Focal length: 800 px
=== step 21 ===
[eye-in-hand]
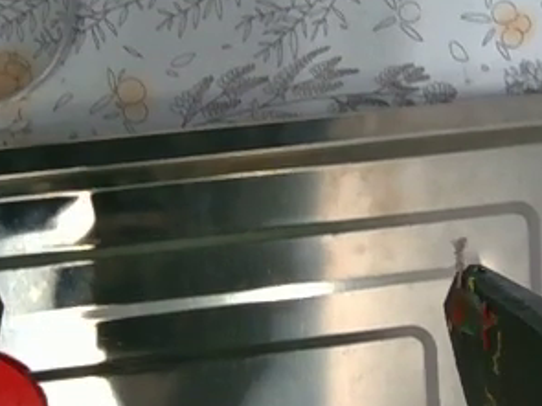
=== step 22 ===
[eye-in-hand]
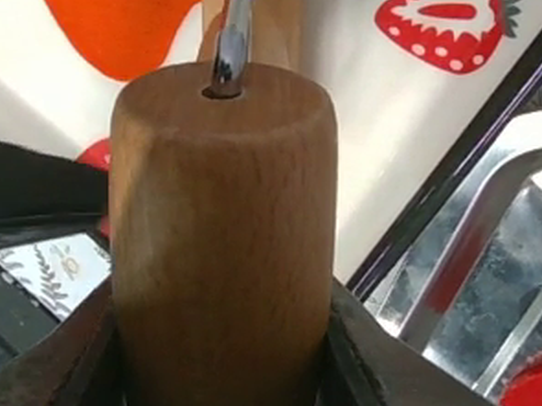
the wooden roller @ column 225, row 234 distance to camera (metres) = 0.095
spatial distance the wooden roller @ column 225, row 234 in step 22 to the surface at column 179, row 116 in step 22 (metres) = 0.015
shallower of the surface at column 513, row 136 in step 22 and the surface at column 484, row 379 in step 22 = surface at column 513, row 136 in step 22
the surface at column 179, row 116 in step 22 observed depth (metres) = 0.094
